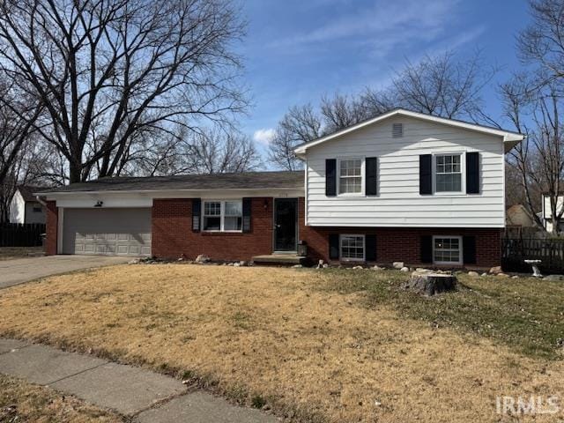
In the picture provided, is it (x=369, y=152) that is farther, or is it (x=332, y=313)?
(x=369, y=152)

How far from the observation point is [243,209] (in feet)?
57.8

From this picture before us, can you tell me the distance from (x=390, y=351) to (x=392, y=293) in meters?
2.95

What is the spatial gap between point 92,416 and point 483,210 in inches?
490

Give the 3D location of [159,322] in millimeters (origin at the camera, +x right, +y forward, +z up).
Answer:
(-2003, 7586, -1817)

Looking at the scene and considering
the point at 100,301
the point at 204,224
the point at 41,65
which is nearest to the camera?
the point at 100,301

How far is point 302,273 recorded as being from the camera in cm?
1190

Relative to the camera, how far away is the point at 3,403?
15.6 ft

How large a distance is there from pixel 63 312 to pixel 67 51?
2472 centimetres

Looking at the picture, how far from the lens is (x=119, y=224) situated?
65.5 ft

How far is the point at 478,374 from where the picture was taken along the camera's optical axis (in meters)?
5.04

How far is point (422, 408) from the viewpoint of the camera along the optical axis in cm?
434

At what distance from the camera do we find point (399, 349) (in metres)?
5.90

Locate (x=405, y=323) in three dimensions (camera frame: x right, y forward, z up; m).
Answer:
(1.83, 6.88, -1.66)

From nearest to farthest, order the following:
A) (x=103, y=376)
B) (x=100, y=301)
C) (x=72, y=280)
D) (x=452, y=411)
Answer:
(x=452, y=411) → (x=103, y=376) → (x=100, y=301) → (x=72, y=280)

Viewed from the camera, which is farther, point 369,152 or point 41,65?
point 41,65

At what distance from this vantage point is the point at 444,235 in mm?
14953

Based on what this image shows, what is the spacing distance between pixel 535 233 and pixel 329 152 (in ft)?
28.8

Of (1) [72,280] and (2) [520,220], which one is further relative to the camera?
(2) [520,220]

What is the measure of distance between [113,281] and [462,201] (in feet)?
33.4

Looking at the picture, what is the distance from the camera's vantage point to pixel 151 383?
530 cm

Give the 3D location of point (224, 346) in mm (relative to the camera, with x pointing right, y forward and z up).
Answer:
(-774, 6246, -1815)

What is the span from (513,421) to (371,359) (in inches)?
70.6
